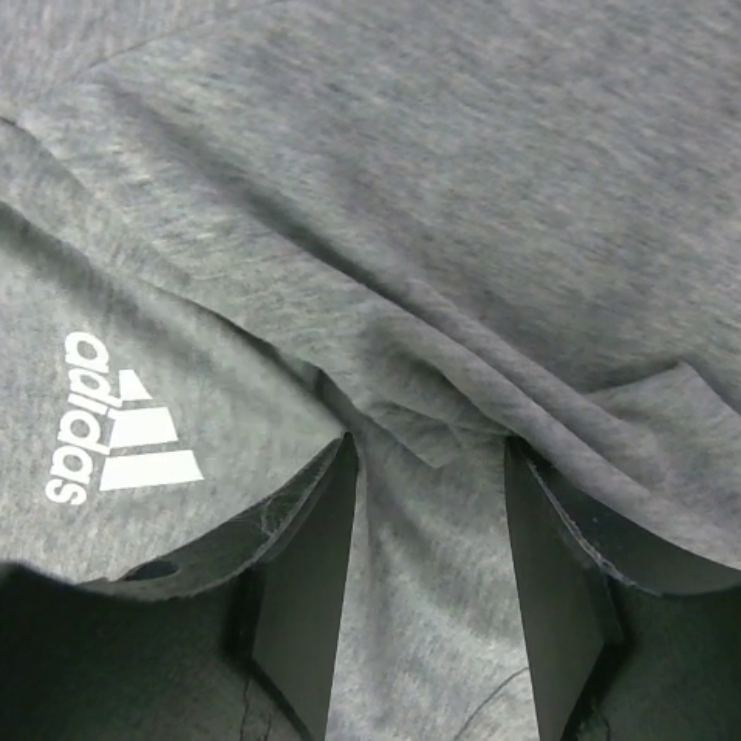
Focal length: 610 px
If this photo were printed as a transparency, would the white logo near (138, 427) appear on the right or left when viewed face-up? Left.
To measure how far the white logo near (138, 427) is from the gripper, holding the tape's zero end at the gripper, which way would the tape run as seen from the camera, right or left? Left.
